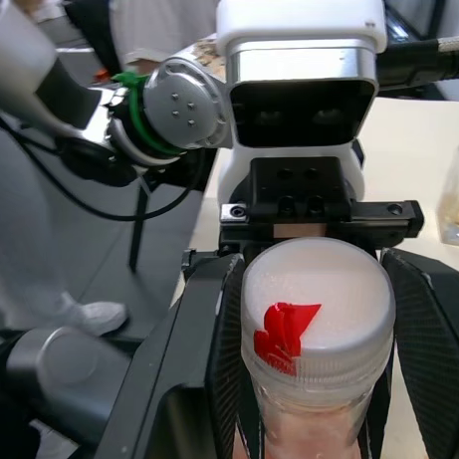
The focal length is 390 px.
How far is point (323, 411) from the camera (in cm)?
9.6
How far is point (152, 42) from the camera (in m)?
0.851
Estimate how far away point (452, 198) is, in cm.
38.3
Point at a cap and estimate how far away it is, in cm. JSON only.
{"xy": [318, 296], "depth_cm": 8.9}
